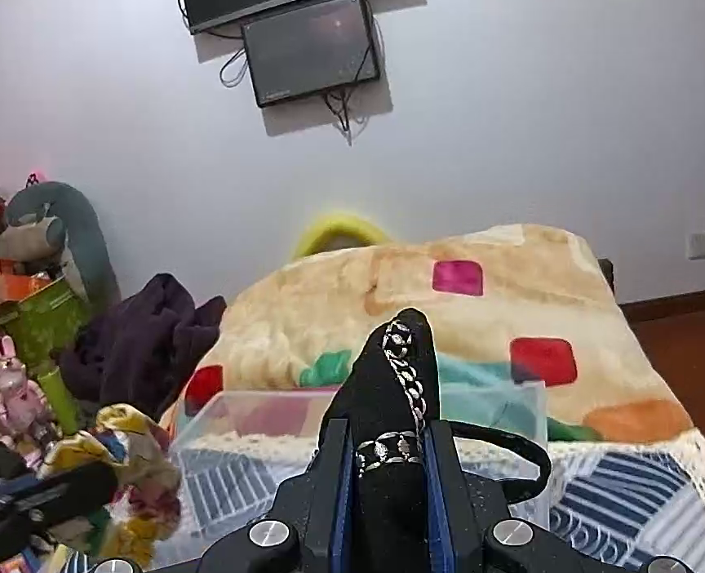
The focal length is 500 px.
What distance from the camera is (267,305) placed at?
907mm

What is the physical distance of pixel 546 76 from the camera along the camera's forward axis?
4.559ft

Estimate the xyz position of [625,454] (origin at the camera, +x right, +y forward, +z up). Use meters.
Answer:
(0.198, 0.314, -0.120)

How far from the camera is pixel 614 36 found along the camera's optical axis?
1301 mm

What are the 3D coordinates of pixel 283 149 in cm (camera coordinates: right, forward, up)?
(-22.5, 158.7, 44.3)

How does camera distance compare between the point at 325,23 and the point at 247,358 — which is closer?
the point at 247,358

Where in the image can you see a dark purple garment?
(148, 338)

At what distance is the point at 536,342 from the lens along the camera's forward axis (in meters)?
0.630

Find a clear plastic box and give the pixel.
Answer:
(250, 419)

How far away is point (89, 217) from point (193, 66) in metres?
0.662

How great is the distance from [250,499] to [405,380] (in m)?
0.290

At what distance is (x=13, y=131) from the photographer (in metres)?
1.668

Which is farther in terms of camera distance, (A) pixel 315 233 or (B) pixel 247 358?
(A) pixel 315 233

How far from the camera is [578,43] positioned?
133.2cm

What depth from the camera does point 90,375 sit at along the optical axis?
926 millimetres

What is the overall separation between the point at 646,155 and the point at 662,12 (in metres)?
0.503

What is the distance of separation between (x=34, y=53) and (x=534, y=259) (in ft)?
6.377

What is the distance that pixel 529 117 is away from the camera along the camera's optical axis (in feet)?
4.736

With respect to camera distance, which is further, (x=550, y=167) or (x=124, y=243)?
(x=124, y=243)
